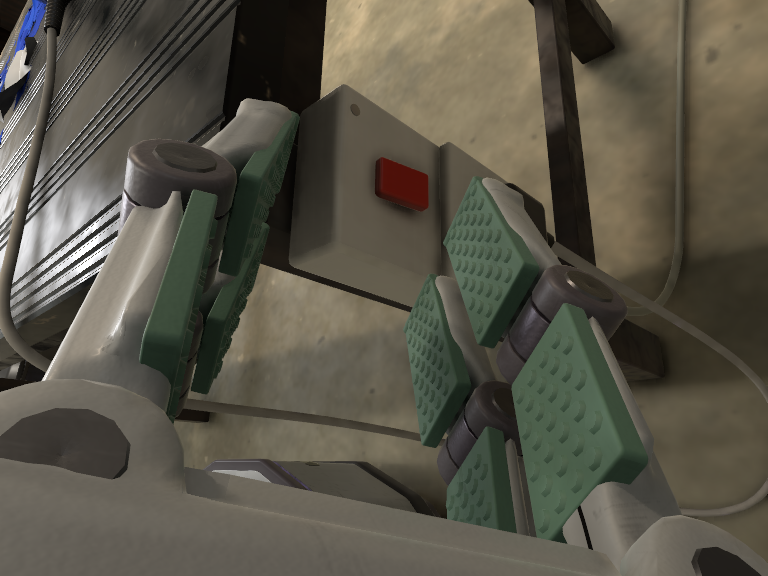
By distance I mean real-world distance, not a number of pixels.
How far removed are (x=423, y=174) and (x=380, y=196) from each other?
0.097 feet

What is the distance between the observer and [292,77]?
11.95 inches

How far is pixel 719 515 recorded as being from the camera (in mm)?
550

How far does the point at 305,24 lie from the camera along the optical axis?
1.054 ft

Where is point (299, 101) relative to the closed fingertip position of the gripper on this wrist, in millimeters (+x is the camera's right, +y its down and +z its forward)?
(-41, -99, 175)

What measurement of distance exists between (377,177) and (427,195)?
2.8cm

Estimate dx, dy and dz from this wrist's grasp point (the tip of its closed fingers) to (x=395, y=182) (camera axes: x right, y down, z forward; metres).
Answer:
(0.012, -0.045, 0.131)

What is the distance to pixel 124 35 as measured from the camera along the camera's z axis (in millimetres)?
316

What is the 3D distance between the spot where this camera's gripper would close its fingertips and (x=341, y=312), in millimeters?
938

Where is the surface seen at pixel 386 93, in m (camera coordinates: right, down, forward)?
(0.005, -0.410, 1.137)

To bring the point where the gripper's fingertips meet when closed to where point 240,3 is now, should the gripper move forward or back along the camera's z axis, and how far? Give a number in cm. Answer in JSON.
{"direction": "forward", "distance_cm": 7.3}

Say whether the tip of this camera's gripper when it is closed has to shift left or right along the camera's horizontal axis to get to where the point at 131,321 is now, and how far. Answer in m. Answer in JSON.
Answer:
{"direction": "left", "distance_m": 0.018}

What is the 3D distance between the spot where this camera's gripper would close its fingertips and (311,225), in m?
0.123

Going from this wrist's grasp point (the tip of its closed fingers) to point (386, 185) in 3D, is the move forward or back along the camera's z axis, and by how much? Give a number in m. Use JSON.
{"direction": "forward", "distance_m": 0.127}

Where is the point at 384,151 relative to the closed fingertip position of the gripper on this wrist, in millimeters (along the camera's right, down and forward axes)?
(7, -63, 141)

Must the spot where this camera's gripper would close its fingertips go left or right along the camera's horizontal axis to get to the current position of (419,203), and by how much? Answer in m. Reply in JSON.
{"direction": "right", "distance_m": 0.024}

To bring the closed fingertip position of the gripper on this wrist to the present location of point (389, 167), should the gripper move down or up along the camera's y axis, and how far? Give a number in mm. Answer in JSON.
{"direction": "up", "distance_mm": 52}

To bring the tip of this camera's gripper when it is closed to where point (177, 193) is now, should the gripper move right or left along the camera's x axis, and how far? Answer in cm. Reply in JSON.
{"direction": "left", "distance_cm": 2.2}

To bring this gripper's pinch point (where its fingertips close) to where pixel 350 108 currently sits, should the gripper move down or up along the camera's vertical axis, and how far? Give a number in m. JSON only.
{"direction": "up", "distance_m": 0.080}

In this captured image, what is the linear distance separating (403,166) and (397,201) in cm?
1.8
